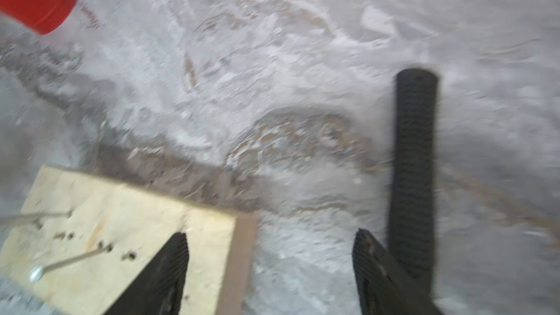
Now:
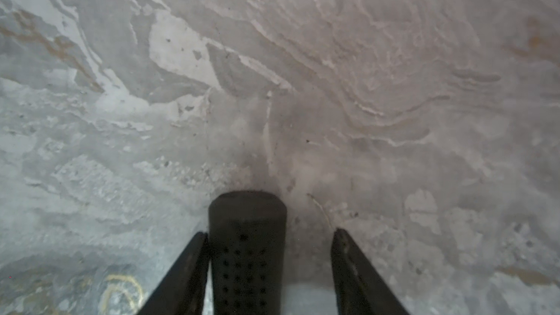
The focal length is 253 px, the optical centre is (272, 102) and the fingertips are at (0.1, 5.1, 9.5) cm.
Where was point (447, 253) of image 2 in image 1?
[553, 122]
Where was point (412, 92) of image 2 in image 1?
[517, 37]
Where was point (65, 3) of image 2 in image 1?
[322, 5]
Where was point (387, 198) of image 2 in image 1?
[505, 89]
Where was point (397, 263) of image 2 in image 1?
[514, 126]
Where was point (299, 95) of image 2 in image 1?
[443, 39]
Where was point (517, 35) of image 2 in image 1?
out of view
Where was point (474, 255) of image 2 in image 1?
out of view
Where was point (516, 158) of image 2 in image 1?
out of view
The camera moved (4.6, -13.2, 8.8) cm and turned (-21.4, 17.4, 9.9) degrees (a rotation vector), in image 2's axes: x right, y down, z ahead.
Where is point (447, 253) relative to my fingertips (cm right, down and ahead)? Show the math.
In image 1: (553, 122)
Lens distortion: small
With the camera's turn undone = (553, 122) rotated by (21.4, -17.4, -9.9) degrees = (425, -4)
Parallax in y = -4 − 253 = -257 px
Pixels from centre = -4 − 102 = -106 px
Depth = (focal length × move down − pixels from centre × move ahead) / parallax = (253 × (-13.2) − (-106) × 8.8) / (-257) = (-3339.6 − (-932.8)) / (-257) = -2406.8 / (-257) = 9.4 cm
Right of the camera ≈ 6.5 cm
Down from the camera ≈ 5.2 cm
Offset = (right, down, depth) − fingertips = (6.5, 5.2, 9.4) − (0.1, 5.1, 9.5) = (6.4, 0.1, -0.1) cm
Between the fingers? no
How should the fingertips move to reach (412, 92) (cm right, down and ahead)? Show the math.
In image 1: (517, 37)
Lens distortion: small
With the camera's turn undone = (517, 37) rotated by (21.4, -17.4, -9.9) degrees = (408, -88)
Parallax in y = -88 − 92 = -180 px
Pixels from centre = -88 − 102 = -190 px
Depth = (focal length × move down − pixels from centre × move ahead) / parallax = (253 × (-13.2) − (-190) × 8.8) / (-180) = (-3339.6 − (-1672)) / (-180) = -1667.6 / (-180) = 9.3 cm
Right of the camera = (x − centre x) × depth / focal length = (412 − 272) × 9.3 / 253 = 5.1 cm
Down from the camera = (y − centre y) × depth / focal length = (92 − 102) × 9.3 / 253 = -0.4 cm
Offset = (right, down, depth) − fingertips = (5.1, -0.4, 9.3) − (0.1, 5.1, 9.5) = (5.0, -5.5, -0.2) cm
Between the fingers? no
